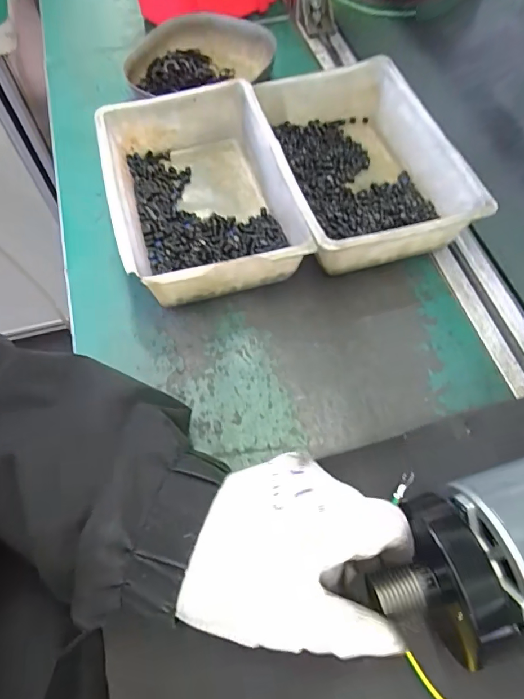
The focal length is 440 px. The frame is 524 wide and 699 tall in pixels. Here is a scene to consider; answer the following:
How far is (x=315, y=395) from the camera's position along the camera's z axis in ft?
1.057

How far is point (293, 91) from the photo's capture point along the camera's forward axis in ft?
1.334

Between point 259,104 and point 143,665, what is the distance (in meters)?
0.431

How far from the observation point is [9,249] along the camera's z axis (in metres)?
0.762

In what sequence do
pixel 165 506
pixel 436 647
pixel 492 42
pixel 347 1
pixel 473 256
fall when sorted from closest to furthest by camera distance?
pixel 165 506 → pixel 436 647 → pixel 473 256 → pixel 492 42 → pixel 347 1

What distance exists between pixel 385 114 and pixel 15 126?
0.553 m

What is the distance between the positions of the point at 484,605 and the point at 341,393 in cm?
15.3

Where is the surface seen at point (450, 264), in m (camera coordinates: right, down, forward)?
(0.155, -0.070, 0.364)

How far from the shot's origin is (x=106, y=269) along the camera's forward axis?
1.228 ft

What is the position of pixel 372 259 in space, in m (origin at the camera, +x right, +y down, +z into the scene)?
(0.088, -0.072, 0.352)

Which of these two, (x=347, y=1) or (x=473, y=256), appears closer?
(x=473, y=256)

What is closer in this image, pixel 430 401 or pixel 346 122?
pixel 430 401

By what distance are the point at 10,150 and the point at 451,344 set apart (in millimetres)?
700

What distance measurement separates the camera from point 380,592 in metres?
0.222

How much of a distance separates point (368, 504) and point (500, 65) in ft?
1.655

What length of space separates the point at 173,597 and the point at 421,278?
28.8 cm

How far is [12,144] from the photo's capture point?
675mm

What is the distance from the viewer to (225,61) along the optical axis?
502 millimetres

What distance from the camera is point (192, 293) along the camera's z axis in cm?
33.9

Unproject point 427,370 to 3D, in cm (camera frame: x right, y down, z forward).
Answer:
(12.2, 1.5, 32.5)

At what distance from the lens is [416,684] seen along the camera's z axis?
24.3cm

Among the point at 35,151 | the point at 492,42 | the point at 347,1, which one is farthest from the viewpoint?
the point at 35,151

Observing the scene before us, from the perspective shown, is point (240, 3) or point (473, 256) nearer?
point (473, 256)
